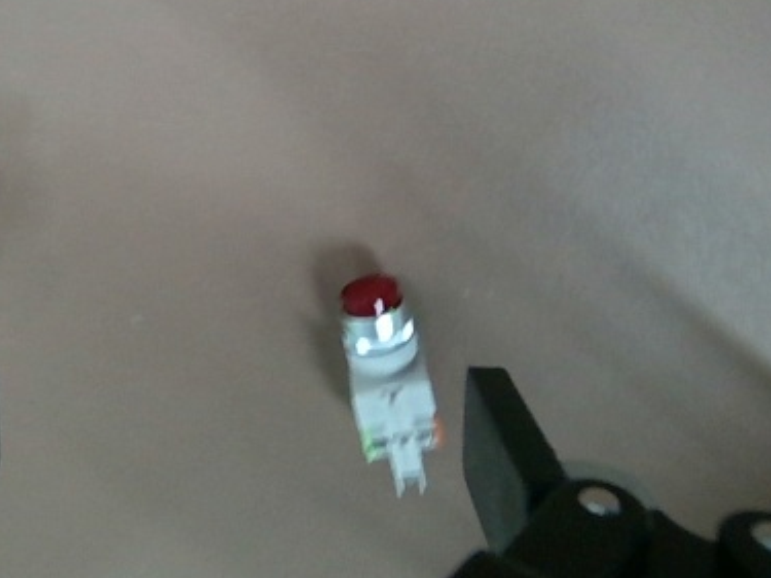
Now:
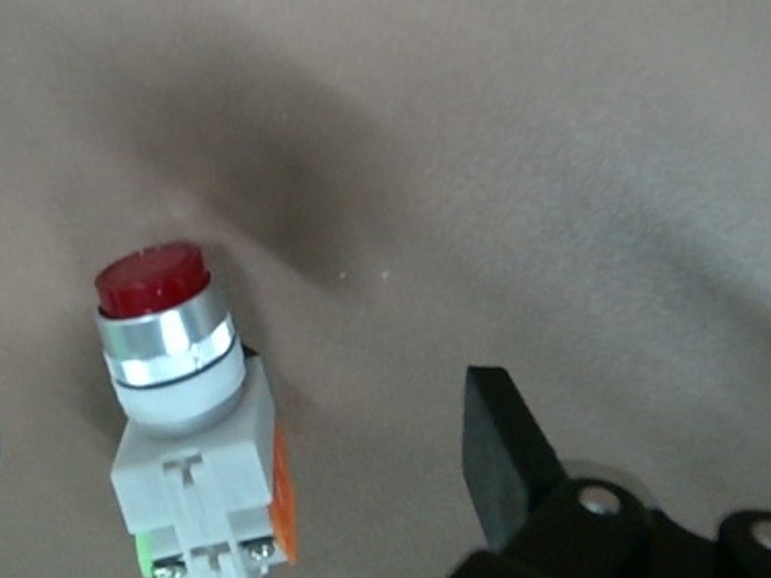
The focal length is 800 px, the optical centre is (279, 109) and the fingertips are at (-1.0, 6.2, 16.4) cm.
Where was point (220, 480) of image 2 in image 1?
[409, 401]
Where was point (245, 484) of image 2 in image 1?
[422, 402]
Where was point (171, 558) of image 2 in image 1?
[383, 438]
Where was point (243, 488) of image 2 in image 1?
[421, 404]
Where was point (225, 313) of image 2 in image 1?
[408, 314]
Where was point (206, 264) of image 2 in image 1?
[397, 287]
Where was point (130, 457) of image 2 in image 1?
[361, 388]
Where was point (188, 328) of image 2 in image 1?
[393, 323]
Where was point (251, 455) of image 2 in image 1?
[426, 388]
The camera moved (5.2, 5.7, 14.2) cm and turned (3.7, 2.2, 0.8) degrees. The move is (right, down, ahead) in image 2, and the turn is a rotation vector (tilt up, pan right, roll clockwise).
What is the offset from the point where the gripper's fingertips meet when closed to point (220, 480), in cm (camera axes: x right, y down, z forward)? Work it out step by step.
Match in image 1: (409, 401)
Lens distortion: small
With the camera's turn undone = (409, 401) rotated by (-3.7, -2.2, -0.8) degrees = (385, 457)
Parallax in x = 385 - 220 = 165 px
Pixels from centre = 385 - 279 = 106 px
Depth = (focal length · move right - pixels from centre · move ahead) / parallax = (800 · 5.2 - 106 · 14.2) / 165 = (4160 - 1505.2) / 165 = 2654.8 / 165 = 16.1 cm
Right of the camera = (x - centre x) · depth / focal length = (220 - 279) · 16.1 / 800 = -1.2 cm
Down from the camera = (y - centre y) · depth / focal length = (480 - 109) · 16.1 / 800 = 7.5 cm
From the fingertips = (right, down, depth) - fingertips = (-1.2, 7.5, 16.1) - (-1.0, 6.2, 16.4) = (-0.2, 1.3, -0.3) cm
Is that point where the fingertips would close? maybe
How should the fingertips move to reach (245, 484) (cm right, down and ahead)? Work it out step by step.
Match in image 1: (422, 402)
Lens distortion: small
With the camera's turn undone = (422, 402) rotated by (-3.7, -2.2, -0.8) degrees = (398, 458)
Parallax in x = 398 - 245 = 153 px
Pixels from centre = 398 - 279 = 119 px
Depth = (focal length · move right - pixels from centre · move ahead) / parallax = (800 · 5.2 - 119 · 14.2) / 153 = (4160 - 1689.8) / 153 = 2470.2 / 153 = 16.1 cm
Right of the camera = (x - centre x) · depth / focal length = (245 - 279) · 16.1 / 800 = -0.7 cm
Down from the camera = (y - centre y) · depth / focal length = (484 - 109) · 16.1 / 800 = 7.5 cm
From the fingertips = (right, down, depth) - fingertips = (-0.7, 7.5, 16.1) - (-1.0, 6.2, 16.4) = (0.3, 1.3, -0.3) cm
Is that point where the fingertips would close? maybe
